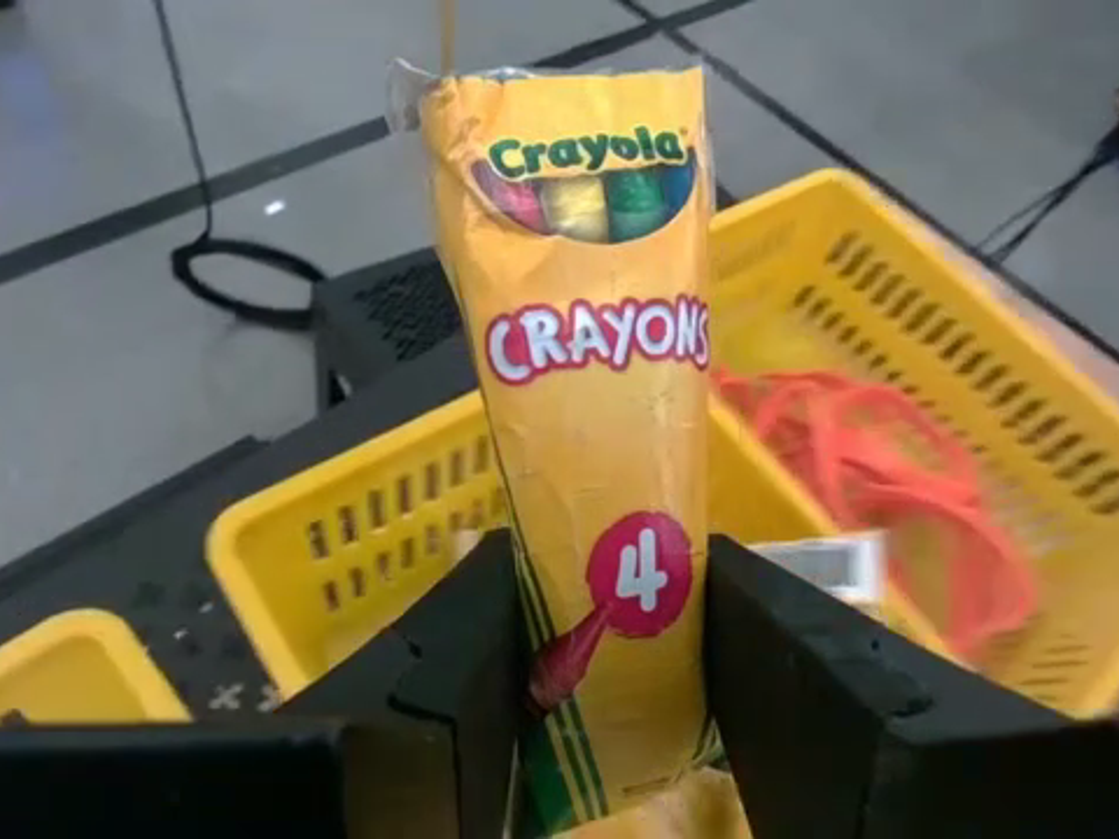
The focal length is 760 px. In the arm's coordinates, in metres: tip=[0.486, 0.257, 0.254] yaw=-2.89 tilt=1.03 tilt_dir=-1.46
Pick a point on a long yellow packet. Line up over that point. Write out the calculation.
Long yellow packet: at (567, 152)
Going straight down, the gripper lands at: (609, 558)
Offset right in the image ≈ -0.019 m
Offset up in the image ≈ 0.018 m
Image right, in the arm's axes = (cos(yaw), sin(yaw)) = (cos(-2.89), sin(-2.89)) = (-0.969, -0.249)
Image up, in the arm's axes = (-sin(yaw), cos(yaw)) = (0.249, -0.969)
Move = offset right × image right + offset up × image up = -0.019 × (-0.969, -0.249) + 0.018 × (0.249, -0.969) = (0.023, -0.013) m
Target = tip + move = (0.486, 0.257) + (0.023, -0.013) = (0.509, 0.244) m
Length of the move = √(0.023² + (-0.013)²) = 0.026 m
Lined up before moving (within 0.02 m)? 0.026 ≥ 0.02, so no
